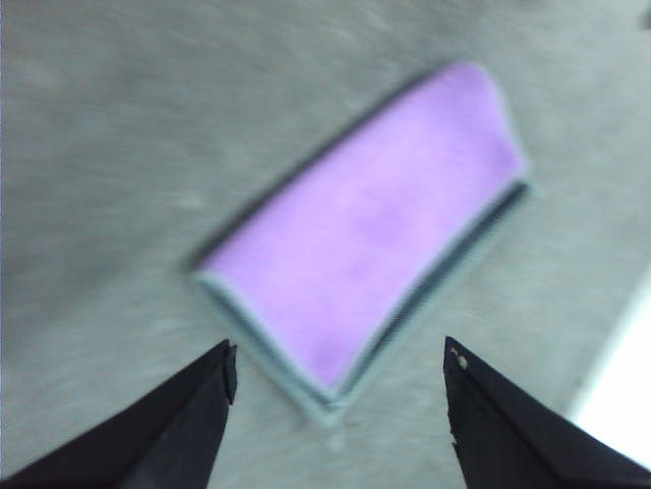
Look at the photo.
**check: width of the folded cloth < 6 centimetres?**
no

